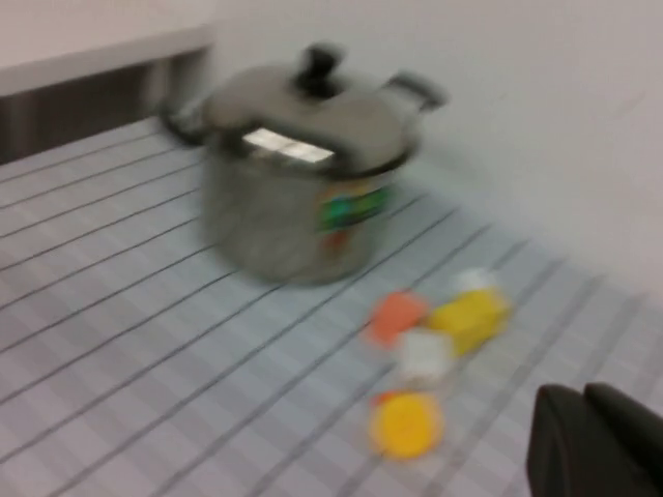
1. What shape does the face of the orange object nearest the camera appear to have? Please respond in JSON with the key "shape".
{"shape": "round"}
2. Find the depth of pixel (607, 466).
about 8.4 cm
3. please estimate depth for the pot near (280, 233)
about 56.9 cm
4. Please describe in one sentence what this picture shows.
A lidded metal pot with dark handles stands on a pale surface marked with dark parallel lines, near a few small red, yellow, white and orange objects, with part of a dark gripper visible at the lower right.
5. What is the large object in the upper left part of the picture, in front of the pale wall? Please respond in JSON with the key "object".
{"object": "metal cooking pot with a lid"}
6. Relative to pixel (542, 473), how far back does pixel (106, 60) sit?
about 73.2 cm
